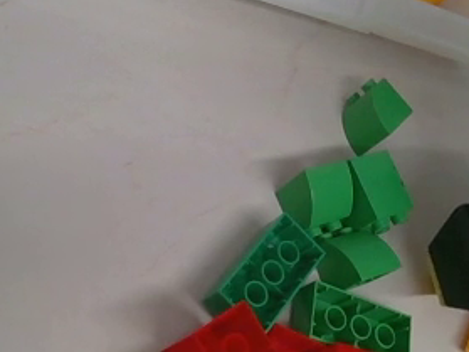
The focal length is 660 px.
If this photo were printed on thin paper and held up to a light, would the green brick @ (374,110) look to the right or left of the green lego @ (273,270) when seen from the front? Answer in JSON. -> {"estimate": "right"}
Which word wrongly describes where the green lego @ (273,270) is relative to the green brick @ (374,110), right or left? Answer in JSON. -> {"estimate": "right"}
